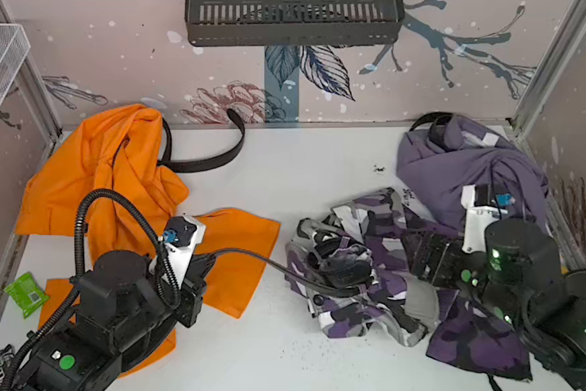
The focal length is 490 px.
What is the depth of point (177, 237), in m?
0.607
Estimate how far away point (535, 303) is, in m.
0.511
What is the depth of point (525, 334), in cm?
52.0
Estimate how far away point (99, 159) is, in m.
0.989
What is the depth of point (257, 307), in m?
0.927
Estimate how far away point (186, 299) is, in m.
0.634
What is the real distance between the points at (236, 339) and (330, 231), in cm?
26.3
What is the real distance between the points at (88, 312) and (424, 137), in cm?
89.1
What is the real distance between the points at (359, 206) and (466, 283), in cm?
38.8
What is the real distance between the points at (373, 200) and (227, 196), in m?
0.317
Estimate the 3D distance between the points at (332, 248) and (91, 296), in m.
0.430
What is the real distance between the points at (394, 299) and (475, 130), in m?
0.578
